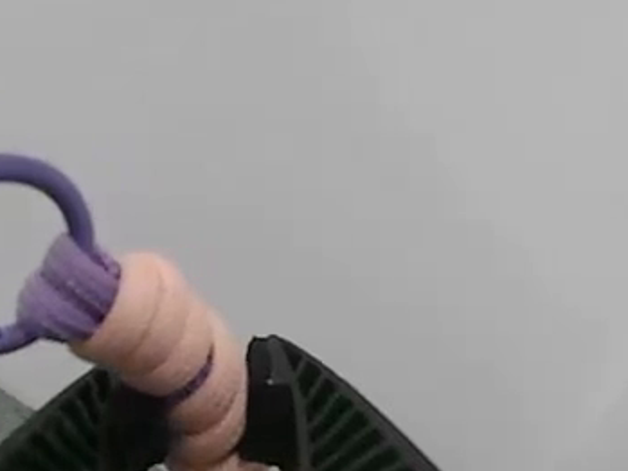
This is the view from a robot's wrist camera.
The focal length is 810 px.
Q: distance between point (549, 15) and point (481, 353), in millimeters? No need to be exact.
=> 235
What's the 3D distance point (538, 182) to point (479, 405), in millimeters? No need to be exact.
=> 169
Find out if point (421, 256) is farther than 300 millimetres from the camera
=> yes
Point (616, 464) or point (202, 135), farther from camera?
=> point (616, 464)
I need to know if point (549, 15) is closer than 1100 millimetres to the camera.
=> yes
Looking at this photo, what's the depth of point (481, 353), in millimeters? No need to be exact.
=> 584
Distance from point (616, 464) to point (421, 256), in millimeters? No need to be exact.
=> 200
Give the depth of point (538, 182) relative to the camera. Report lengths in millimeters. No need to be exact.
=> 548
